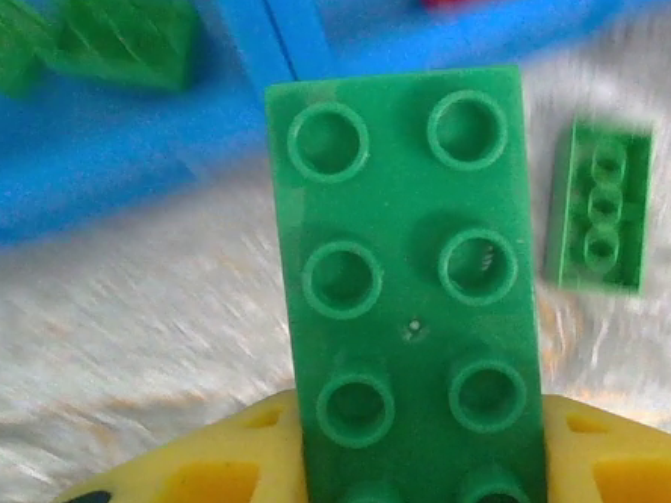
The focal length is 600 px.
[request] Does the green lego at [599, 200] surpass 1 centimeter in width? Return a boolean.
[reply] True
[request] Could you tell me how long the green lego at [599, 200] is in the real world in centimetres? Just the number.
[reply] 6.2
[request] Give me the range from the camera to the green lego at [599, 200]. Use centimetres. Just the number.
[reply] 22.3
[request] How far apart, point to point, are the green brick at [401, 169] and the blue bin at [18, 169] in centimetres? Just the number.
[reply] 15.4
